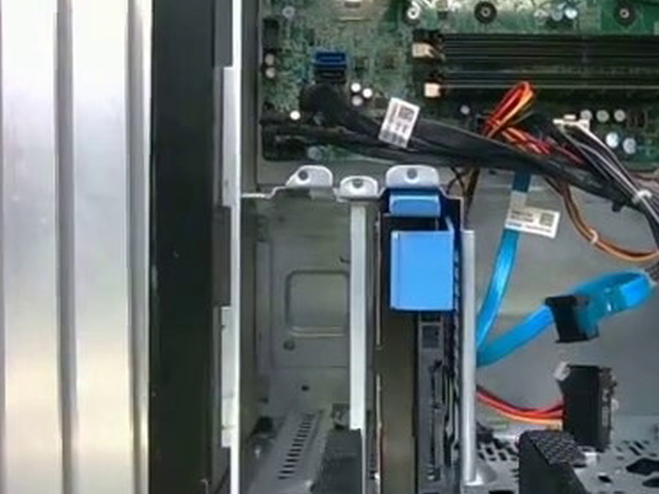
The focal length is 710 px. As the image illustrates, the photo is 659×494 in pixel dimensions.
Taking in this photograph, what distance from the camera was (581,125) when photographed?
33.0 centimetres

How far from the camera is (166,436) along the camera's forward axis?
22.6cm

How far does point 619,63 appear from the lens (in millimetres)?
350

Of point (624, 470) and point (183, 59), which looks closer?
point (183, 59)

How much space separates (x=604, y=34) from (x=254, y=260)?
0.222 m

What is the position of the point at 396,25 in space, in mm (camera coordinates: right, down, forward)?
(36, -118, 366)

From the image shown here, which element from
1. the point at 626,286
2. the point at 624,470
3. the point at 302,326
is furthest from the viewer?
the point at 302,326

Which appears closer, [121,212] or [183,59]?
[183,59]

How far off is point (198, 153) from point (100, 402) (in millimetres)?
238

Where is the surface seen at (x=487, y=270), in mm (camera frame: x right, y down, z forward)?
(87, 13, 384)

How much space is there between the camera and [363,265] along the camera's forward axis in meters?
0.238

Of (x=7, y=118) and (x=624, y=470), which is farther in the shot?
(x=7, y=118)

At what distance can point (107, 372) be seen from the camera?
410 mm

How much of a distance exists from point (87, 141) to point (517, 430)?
0.940 feet

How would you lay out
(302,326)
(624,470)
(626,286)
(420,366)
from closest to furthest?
1. (626,286)
2. (420,366)
3. (624,470)
4. (302,326)

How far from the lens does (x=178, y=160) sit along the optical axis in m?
0.222

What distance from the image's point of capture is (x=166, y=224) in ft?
0.731

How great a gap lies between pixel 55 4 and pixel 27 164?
91 mm

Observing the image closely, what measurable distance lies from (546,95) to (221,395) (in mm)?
225

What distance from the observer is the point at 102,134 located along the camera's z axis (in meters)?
0.402

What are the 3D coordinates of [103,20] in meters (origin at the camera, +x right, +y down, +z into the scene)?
(-0.126, -0.127, 0.398)

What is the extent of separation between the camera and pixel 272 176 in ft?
1.271

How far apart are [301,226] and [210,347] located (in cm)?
17.2
